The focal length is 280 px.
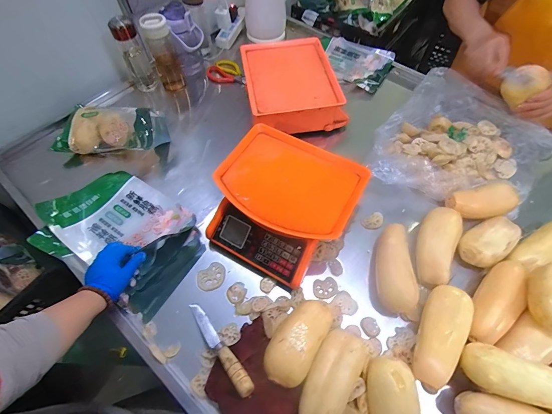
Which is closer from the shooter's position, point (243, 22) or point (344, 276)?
point (344, 276)

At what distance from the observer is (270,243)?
597mm

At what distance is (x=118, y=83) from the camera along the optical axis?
1.06 m

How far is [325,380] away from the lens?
0.46m

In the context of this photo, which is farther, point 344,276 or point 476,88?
point 476,88

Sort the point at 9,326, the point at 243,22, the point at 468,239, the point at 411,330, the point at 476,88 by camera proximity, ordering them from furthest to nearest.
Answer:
the point at 243,22 → the point at 476,88 → the point at 468,239 → the point at 411,330 → the point at 9,326

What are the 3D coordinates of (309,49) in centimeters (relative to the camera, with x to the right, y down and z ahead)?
(10.2, -47.5, 85.2)

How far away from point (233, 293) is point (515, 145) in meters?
0.89

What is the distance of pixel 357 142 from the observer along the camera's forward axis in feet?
3.17

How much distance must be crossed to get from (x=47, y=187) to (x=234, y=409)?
0.87 metres

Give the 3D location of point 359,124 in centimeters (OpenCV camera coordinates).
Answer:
(28.9, -28.7, 97.9)

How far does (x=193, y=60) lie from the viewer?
1.03 m

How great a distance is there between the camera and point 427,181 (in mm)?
693

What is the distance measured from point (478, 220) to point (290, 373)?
546 millimetres

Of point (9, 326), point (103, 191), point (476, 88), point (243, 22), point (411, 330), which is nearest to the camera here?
point (9, 326)

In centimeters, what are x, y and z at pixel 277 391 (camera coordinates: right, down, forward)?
(0.3, 31.6, 48.4)

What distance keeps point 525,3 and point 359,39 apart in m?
0.63

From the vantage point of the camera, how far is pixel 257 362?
50.7cm

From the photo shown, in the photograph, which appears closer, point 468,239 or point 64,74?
point 468,239

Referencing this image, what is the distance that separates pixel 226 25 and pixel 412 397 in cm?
127.9

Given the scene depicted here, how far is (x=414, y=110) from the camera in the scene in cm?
83.6

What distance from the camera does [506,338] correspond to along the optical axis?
52.1 centimetres

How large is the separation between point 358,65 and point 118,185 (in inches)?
35.68
